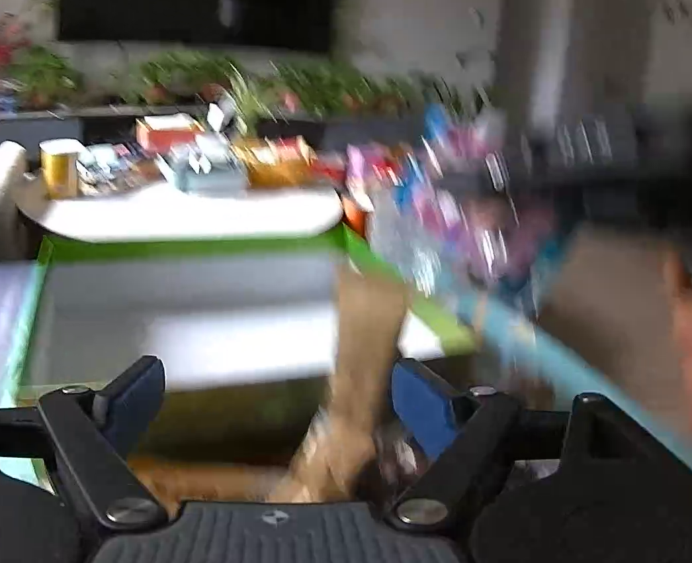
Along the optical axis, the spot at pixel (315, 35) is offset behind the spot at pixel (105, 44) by 0.54 m.
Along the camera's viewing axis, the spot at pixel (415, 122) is 3.15 m out.
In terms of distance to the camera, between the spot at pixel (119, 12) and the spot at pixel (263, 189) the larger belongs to the spot at pixel (119, 12).
